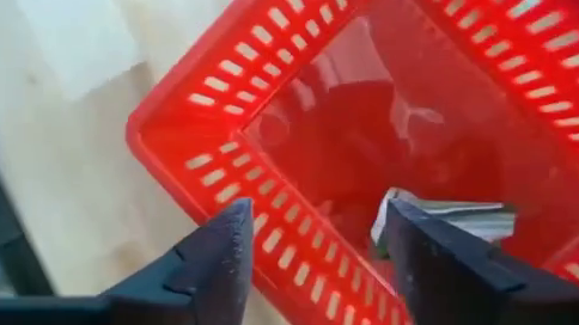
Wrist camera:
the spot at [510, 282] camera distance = 6.3 cm
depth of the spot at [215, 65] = 11.1 cm
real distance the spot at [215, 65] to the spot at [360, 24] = 6.4 cm
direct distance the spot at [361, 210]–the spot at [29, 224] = 15.5 cm
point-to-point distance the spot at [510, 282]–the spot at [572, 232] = 10.9 cm
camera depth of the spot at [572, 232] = 14.5 cm
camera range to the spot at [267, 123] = 15.7 cm
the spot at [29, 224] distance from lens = 18.3 cm
